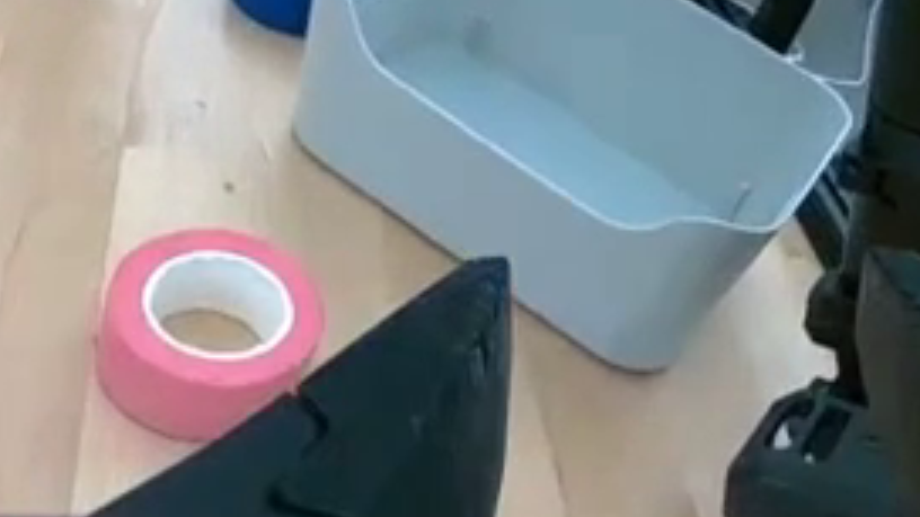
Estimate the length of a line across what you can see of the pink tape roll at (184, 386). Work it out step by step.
Real size ≈ 6.5 cm
Opposite edges: (165, 434), (246, 234)
Size in pixels = √((246 − 165)² + (434 − 234)²) = 216 px
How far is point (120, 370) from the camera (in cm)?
30.2
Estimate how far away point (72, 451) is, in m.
0.291
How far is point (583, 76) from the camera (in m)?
0.504
